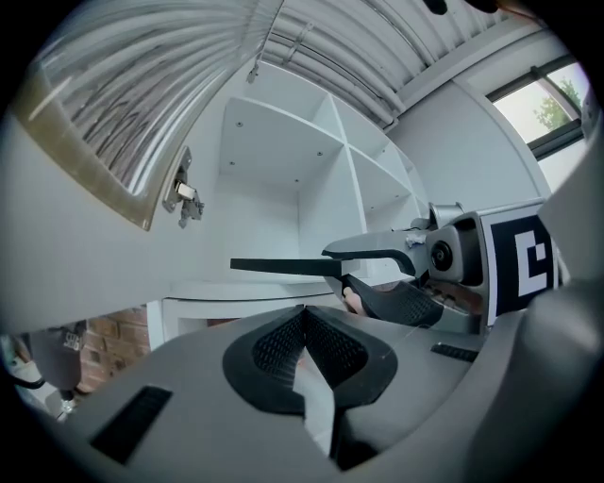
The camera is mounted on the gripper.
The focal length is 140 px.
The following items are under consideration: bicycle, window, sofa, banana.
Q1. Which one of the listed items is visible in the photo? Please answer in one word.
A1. Window

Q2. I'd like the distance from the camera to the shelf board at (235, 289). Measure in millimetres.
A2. 127

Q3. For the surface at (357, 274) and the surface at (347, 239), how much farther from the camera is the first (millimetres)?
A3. 101

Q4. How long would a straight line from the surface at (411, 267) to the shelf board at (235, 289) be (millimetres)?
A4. 167

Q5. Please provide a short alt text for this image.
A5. A wide-angle view from a gripper shows a white cabinet with empty compartments and another gripper nearby.

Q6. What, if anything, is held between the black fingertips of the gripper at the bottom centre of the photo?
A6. Nothing appears to be held between the black fingertips of that gripper.

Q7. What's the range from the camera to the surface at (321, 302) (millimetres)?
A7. 171

